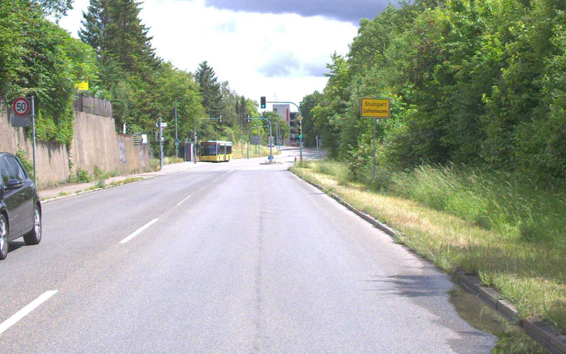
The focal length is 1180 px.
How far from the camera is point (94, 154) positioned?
5852 cm

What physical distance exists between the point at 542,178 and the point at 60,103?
27.1m

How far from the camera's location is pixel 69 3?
46473 millimetres

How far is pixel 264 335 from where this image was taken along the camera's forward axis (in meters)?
9.54

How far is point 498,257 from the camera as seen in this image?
46.8ft

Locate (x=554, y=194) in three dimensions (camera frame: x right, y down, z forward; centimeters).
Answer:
(568, 35, 2485)

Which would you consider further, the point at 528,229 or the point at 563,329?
the point at 528,229

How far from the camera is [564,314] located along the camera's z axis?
9.63 m

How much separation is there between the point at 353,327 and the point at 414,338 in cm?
62

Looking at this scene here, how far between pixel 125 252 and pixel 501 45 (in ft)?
60.8

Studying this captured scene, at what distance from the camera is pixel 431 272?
1420 centimetres

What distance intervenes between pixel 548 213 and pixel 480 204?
267 centimetres

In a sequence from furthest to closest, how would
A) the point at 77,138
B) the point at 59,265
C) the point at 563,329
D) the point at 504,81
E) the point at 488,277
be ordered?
the point at 77,138 > the point at 504,81 > the point at 59,265 > the point at 488,277 > the point at 563,329

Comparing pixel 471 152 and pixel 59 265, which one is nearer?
pixel 59 265

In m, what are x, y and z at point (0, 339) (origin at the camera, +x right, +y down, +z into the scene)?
(-2.21, 1.26, 9.25)

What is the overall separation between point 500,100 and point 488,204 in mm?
10312

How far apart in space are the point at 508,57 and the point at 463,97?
3.13m

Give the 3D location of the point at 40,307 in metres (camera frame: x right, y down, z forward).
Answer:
(-2.25, 1.20, 10.97)

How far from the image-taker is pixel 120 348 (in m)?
9.03

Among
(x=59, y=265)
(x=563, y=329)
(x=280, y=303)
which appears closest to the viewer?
(x=563, y=329)

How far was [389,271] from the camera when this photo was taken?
47.3 ft

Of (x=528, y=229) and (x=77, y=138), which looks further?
(x=77, y=138)

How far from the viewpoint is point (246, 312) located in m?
10.9
